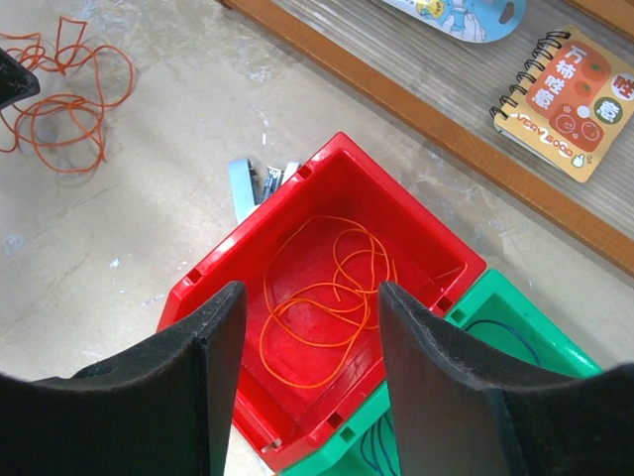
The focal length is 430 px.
Can you tell me which is farther away, the green bin at 522,307 or the spot at 327,231? Return JSON. Answer: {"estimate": "spot at 327,231"}
Depth estimate for the spot at 169,197, please. (in mm) Return JSON. Answer: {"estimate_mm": 341}
Between the spot at 169,197 and the notebook at 571,99, what's the distance? (in mm) Return JSON. Answer: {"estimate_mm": 315}
In three-dimensional space, how far apart are the spot at 327,231 and the green bin at 522,307? (in mm) Return JSON. Answer: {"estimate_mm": 145}
Tell me whether the red bin at 255,222 is closer to the camera than the notebook at 571,99. Return JSON. Answer: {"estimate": true}
Is the spot at 613,205 less than 600 millimeters away from where the picture was taken? Return JSON. Answer: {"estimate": true}
